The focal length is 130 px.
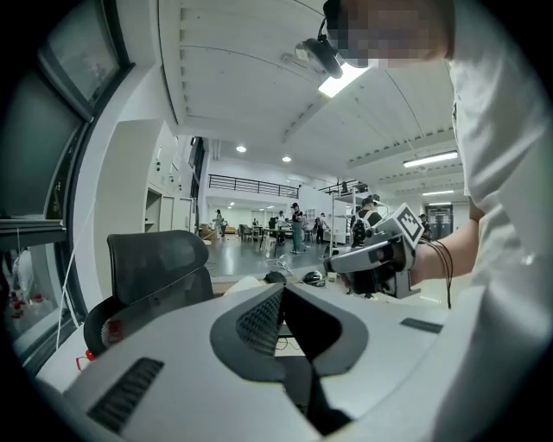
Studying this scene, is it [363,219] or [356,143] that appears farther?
[356,143]

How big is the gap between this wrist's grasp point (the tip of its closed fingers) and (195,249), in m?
0.44

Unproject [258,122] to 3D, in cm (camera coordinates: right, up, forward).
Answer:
(-34.1, 168.7, 189.8)

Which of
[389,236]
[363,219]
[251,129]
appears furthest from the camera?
[251,129]

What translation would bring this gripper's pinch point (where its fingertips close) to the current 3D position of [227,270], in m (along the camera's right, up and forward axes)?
(-1.006, -0.920, 2.254)

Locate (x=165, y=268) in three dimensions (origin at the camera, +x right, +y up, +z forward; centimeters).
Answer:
(-32.9, -14.0, 29.7)

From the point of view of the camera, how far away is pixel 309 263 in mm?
3039

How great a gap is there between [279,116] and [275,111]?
115mm

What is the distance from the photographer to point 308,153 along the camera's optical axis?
267.6 centimetres

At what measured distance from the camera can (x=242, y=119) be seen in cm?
181.0

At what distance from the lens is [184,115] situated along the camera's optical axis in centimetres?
143.9

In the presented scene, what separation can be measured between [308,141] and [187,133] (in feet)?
7.42

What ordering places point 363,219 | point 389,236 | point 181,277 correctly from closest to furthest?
point 389,236 → point 181,277 → point 363,219

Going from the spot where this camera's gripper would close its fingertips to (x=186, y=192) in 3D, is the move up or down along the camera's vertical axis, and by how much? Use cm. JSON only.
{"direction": "up", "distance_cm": 43.1}

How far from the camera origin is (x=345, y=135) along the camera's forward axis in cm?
204.8

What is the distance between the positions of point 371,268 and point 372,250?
1.03 inches

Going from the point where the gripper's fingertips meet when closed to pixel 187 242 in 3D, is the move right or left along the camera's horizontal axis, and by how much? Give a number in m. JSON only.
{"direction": "left", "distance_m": 0.334}

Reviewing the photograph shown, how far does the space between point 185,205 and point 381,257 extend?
121.7cm

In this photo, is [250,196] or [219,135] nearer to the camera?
[219,135]

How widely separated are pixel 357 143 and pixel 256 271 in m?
3.32

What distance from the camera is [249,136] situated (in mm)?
2051

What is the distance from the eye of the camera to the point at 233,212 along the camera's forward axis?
5483 mm

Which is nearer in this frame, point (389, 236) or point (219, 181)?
point (389, 236)

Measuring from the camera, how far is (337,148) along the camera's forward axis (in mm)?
2521

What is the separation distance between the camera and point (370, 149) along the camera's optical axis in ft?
7.61

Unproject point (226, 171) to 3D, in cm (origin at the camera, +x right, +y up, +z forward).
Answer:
(-217.4, 208.3, 505.9)

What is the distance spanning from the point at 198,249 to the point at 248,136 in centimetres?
228.4
